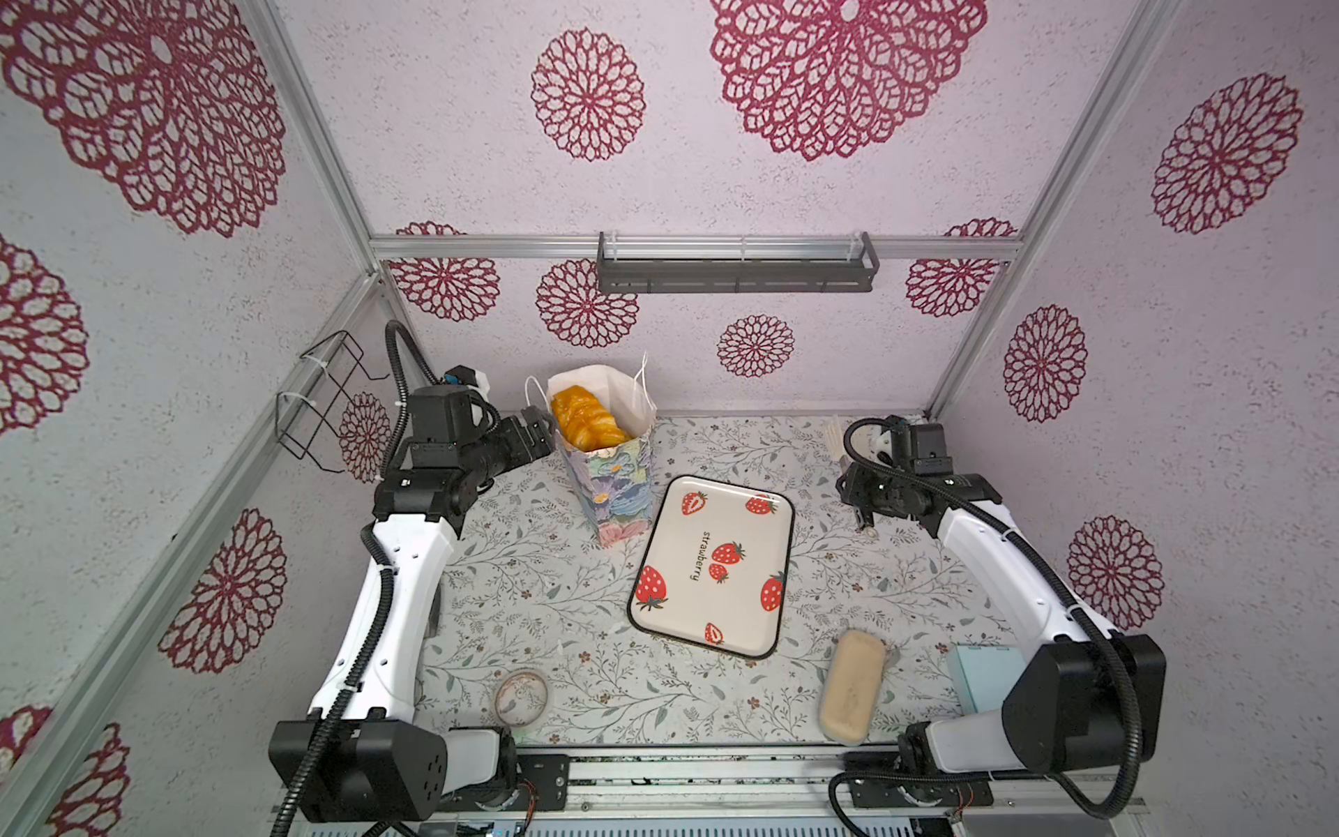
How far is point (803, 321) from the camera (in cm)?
110.2
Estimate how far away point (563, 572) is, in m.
0.980
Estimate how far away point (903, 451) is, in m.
0.680
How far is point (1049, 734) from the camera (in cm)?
43.5
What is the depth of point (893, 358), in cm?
117.5
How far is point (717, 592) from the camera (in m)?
0.950
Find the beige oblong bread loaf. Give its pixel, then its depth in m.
(856, 667), 0.838 m
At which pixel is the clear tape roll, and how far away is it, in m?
(524, 693), 0.843 m
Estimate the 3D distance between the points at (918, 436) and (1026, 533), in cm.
53.1
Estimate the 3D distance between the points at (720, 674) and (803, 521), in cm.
35.8
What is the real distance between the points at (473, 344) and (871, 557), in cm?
93.8
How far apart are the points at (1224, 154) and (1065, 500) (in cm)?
51.0
